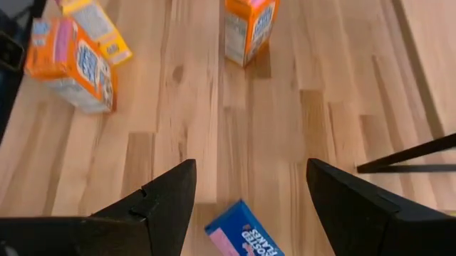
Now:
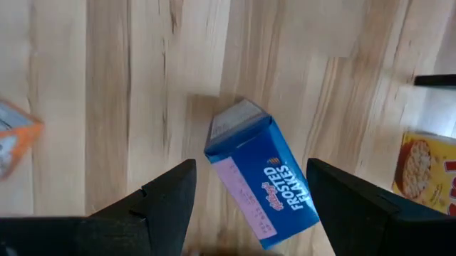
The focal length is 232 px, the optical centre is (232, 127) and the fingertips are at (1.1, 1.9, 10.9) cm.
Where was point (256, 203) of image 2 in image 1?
out of view
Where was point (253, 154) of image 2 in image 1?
[233, 223]
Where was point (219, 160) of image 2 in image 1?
[212, 231]
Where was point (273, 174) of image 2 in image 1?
[248, 236]
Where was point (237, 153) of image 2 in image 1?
[223, 224]
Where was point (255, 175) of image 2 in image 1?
[236, 238]
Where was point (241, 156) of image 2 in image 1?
[226, 226]
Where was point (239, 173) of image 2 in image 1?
[227, 238]
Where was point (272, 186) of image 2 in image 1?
[249, 245]
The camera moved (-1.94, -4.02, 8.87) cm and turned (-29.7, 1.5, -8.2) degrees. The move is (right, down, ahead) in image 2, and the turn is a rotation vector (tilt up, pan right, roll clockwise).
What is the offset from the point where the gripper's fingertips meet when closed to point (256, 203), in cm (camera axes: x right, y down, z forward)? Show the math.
Same point in image 1: out of view, so can't triangulate
Depth ≈ 12.8 cm
Right of the camera = (x - centre x) · depth / focal length = (256 - 232) · 12.8 / 232 = 1.3 cm
Down from the camera = (y - centre y) · depth / focal length = (203 - 127) · 12.8 / 232 = 4.2 cm
Offset = (right, down, depth) - fingertips = (1.3, 4.2, 12.8) - (1.1, 1.9, 10.9) = (0.2, 2.3, 1.9) cm
Is that point where the fingertips would close? no
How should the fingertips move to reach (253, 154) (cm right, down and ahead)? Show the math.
Same point in image 1: (233, 223)
Lens distortion: small
Corrected for the turn = (233, 223) rotated by (29.7, -1.5, 8.2) degrees = (223, 97)
Shift in y = 97 - 154 = -57 px
Pixels from centre = 97 - 127 = -30 px
Depth = (focal length · move down - pixels from centre · move ahead) / shift = (232 · (-4.02) - (-30) · 8.87) / (-57) = (-932.64 - (-266.1)) / (-57) = -666.54 / (-57) = 11.7 cm
Right of the camera = (x - centre x) · depth / focal length = (253 - 232) · 11.7 / 232 = 1.1 cm
Down from the camera = (y - centre y) · depth / focal length = (154 - 127) · 11.7 / 232 = 1.4 cm
Offset = (right, down, depth) - fingertips = (1.1, 1.4, 11.7) - (1.1, 1.9, 10.9) = (0.0, -0.5, 0.8) cm
Is that point where the fingertips would close? maybe
